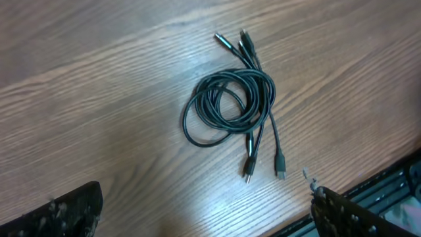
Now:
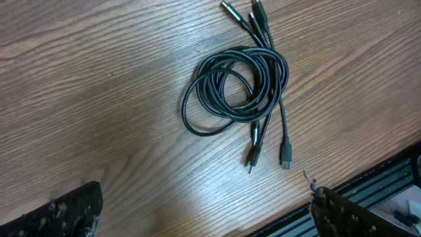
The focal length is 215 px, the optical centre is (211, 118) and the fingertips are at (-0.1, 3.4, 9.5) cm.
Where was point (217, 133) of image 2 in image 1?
[215, 145]
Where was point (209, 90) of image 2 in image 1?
[206, 106]
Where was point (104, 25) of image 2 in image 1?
[120, 54]
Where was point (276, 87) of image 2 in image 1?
[265, 102]
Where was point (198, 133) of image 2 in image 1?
[198, 144]
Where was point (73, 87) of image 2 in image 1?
[92, 105]
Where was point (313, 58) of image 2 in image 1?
[298, 78]
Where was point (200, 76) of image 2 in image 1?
[197, 93]
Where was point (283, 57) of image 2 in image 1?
[269, 77]
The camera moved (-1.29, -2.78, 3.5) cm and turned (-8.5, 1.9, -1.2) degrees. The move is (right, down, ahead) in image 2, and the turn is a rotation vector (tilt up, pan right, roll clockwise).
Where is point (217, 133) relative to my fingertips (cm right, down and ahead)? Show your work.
In image 1: (215, 145)
Lens distortion: small
Without the rotation = (215, 145) rotated by (8.5, -1.9, 1.2) degrees = (208, 113)
Disparity in y = 113 - 133 = -20 px
Pixels from centre = 113 - 118 = -5 px
Depth = (focal length * move down - pixels from centre * move ahead) / disparity = (215 * (-2.78) - (-5) * 3.5) / (-20) = (-597.7 - (-17.5)) / (-20) = -580.2 / (-20) = 29.0 cm
Right of the camera = (x - centre x) * depth / focal length = (217 - 211) * 29.0 / 215 = 0.8 cm
Down from the camera = (y - centre y) * depth / focal length = (133 - 118) * 29.0 / 215 = 2.0 cm
From the fingertips = (right, down, depth) - fingertips = (0.8, 2.0, 29.0) - (-0.1, 3.4, 9.5) = (0.9, -1.4, 19.5) cm
Would closing now pinch that exact spot? no
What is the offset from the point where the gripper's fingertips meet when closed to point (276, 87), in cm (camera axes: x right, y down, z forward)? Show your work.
In image 1: (265, 102)
Lens distortion: small
Without the rotation = (265, 102) rotated by (8.5, -1.9, 1.2) degrees = (259, 71)
Disparity in x = 259 - 276 = -17 px
Pixels from centre = 259 - 211 = 48 px
Depth = (focal length * move right - pixels from centre * move ahead) / disparity = (215 * (-1.29) - 48 * 3.5) / (-17) = (-277.35 - 168) / (-17) = -445.35 / (-17) = 26.2 cm
Right of the camera = (x - centre x) * depth / focal length = (276 - 211) * 26.2 / 215 = 7.9 cm
Down from the camera = (y - centre y) * depth / focal length = (87 - 118) * 26.2 / 215 = -3.8 cm
From the fingertips = (right, down, depth) - fingertips = (7.9, -3.8, 26.2) - (-0.1, 3.4, 9.5) = (8.0, -7.2, 16.7) cm
Would closing now pinch that exact spot? no
